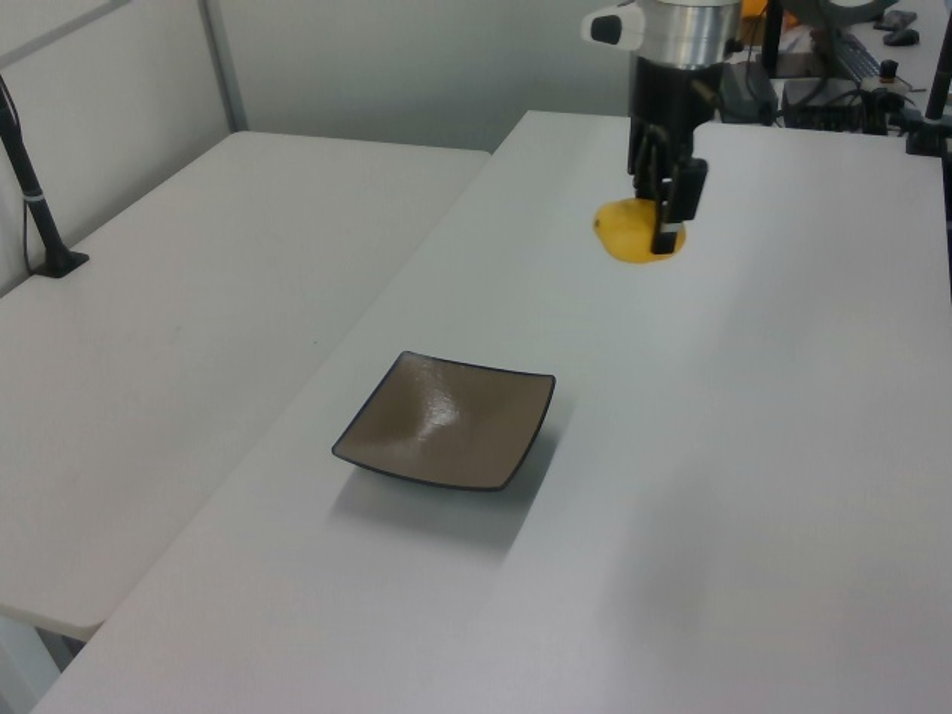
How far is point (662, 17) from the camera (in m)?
0.745
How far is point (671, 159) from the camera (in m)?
0.809
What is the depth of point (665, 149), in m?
0.817
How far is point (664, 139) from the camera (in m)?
0.819
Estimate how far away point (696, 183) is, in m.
0.795
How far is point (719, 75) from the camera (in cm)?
78.5
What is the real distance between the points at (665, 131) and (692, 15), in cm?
10.9
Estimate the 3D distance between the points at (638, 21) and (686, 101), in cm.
7.9
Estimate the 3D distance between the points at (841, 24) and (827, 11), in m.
0.022
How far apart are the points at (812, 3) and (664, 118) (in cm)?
16.4
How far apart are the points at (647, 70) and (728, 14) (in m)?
0.079
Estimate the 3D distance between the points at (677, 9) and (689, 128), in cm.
10.4
